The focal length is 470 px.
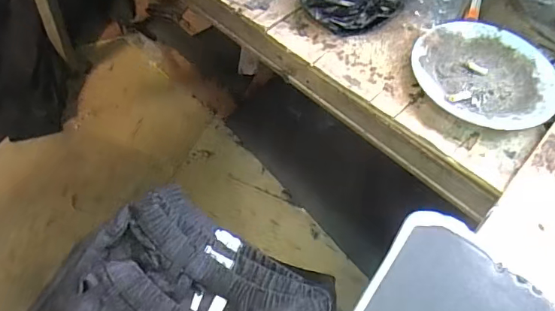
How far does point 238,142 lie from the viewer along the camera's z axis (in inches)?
59.02

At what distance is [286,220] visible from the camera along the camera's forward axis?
1.375m

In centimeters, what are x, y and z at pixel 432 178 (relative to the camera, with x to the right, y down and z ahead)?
(20.8, 3.1, 63.5)

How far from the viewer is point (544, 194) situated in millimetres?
539

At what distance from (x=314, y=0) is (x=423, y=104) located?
219 mm

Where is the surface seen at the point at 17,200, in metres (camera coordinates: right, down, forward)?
(-0.751, 0.131, 1.370)

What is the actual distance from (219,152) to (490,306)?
3.620 feet

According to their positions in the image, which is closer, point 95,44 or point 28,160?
point 28,160

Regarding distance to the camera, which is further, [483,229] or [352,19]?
[352,19]

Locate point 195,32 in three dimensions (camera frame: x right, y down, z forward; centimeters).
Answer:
(-29.6, -44.1, 168.0)

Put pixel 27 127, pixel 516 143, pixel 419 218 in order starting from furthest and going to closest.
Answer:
pixel 27 127
pixel 516 143
pixel 419 218

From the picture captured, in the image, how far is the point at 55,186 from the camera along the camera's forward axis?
4.586ft

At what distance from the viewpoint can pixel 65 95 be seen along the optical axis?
5.067 feet

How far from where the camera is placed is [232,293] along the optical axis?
67.1 centimetres

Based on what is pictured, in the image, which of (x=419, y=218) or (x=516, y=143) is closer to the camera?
(x=419, y=218)

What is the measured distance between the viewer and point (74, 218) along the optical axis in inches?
53.17

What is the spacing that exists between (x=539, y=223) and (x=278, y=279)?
0.333 m

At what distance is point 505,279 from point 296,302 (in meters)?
0.268

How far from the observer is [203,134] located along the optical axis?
1.504m

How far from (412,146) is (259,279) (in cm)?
28.0

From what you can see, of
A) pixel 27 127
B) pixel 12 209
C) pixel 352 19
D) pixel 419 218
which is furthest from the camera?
pixel 27 127

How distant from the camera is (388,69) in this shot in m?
0.658

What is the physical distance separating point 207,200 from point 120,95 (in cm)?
48.2
